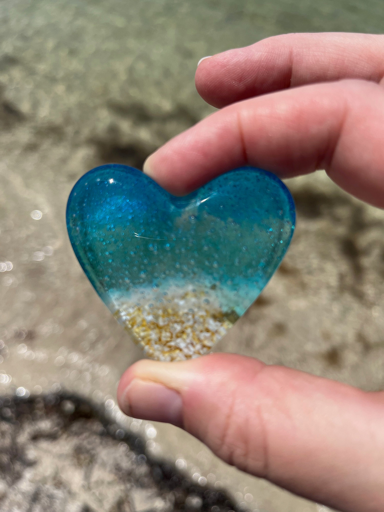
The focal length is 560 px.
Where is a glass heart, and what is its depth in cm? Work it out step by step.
Position in the image: (178, 251)
Endpoints: (76, 253), (286, 250)
Size in pixels = sqrt((286 - 76)^2 + (253 - 250)^2) = 210 px
Real size: about 5.3 cm
Depth = focal length * real size / size in pixels = 560 * 5.3 / 210 = 14.1 cm
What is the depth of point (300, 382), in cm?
12.1
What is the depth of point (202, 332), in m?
0.139
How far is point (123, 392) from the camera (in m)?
0.126
